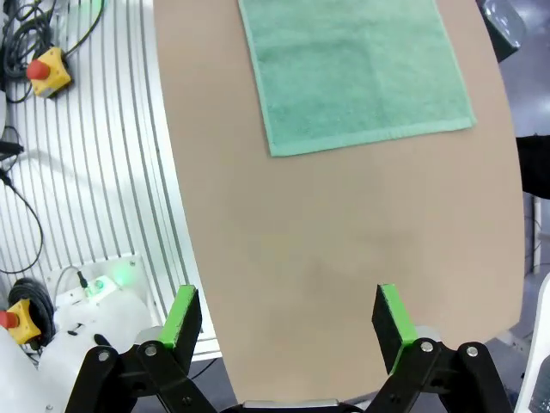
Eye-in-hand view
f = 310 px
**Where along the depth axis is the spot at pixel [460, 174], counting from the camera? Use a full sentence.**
Measured from the camera, the spot at pixel [460, 174] is 44.5 centimetres away.

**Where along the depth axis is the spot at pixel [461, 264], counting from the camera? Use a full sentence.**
Measured from the camera, the spot at pixel [461, 264] is 45.9 centimetres away.

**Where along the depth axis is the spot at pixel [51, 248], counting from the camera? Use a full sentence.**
Measured from the camera, the spot at pixel [51, 248] is 52.0 centimetres away.

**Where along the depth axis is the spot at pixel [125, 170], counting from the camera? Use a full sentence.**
Measured from the camera, the spot at pixel [125, 170] is 52.3 centimetres away.

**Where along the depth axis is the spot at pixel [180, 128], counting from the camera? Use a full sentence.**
Measured from the camera, the spot at pixel [180, 128] is 39.9 centimetres away.

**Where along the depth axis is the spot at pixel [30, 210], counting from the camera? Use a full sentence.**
Measured from the camera, the spot at pixel [30, 210] is 50.8 centimetres away.

